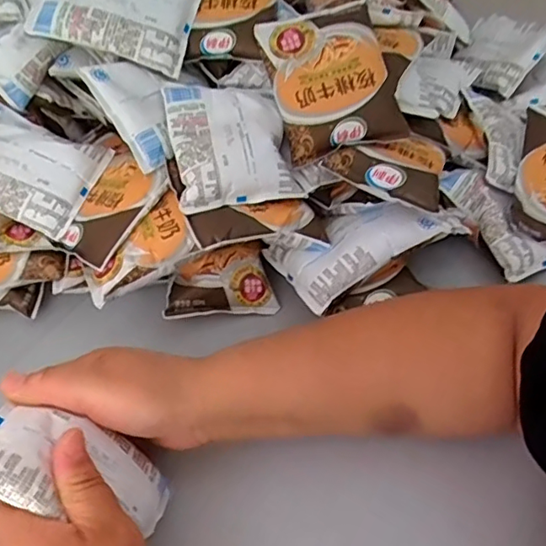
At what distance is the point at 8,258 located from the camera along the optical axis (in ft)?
1.502

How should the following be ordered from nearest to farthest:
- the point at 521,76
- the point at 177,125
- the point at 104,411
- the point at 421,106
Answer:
the point at 104,411 → the point at 177,125 → the point at 421,106 → the point at 521,76

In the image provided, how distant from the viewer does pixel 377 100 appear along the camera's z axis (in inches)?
17.35

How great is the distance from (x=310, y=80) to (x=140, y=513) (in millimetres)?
340

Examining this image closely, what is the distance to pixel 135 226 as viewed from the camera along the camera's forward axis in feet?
1.409

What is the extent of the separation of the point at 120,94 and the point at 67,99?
98 millimetres

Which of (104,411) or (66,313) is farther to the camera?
(66,313)

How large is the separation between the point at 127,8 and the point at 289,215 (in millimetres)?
222

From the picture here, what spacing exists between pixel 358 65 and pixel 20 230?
30.9 cm

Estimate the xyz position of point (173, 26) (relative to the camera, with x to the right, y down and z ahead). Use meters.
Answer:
(-0.085, -0.209, 0.460)

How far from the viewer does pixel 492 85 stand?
0.587 m

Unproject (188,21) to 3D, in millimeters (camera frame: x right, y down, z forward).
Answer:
(-74, -219, 472)

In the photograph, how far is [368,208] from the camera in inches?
17.30

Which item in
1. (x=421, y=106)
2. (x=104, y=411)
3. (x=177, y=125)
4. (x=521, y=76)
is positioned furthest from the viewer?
(x=521, y=76)

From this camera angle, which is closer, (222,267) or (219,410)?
(219,410)

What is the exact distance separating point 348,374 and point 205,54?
306 millimetres

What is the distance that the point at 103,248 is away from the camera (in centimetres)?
42.3

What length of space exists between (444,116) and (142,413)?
14.92 inches

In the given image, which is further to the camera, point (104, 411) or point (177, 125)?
point (177, 125)

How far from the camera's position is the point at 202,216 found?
0.404 metres

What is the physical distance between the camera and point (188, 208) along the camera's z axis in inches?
15.96

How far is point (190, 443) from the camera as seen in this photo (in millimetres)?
346

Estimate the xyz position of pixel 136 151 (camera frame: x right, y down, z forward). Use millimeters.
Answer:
(-110, -98, 435)
